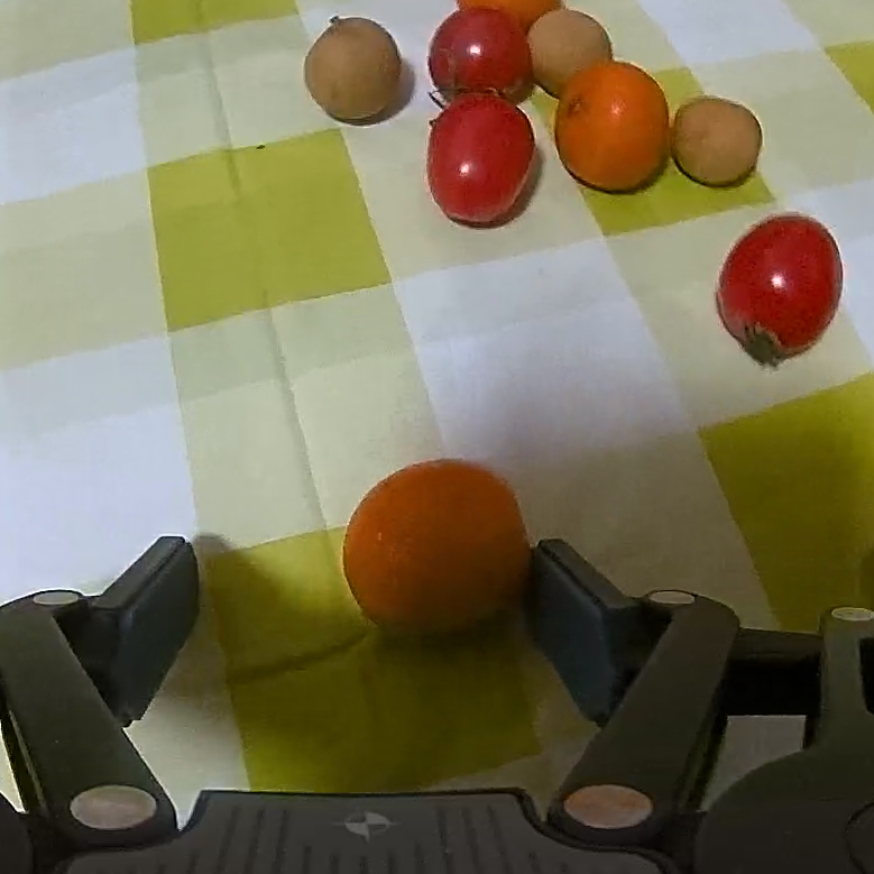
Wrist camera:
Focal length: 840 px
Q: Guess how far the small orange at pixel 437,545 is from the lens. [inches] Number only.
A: 5.7
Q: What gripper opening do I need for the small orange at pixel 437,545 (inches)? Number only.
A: 1.3
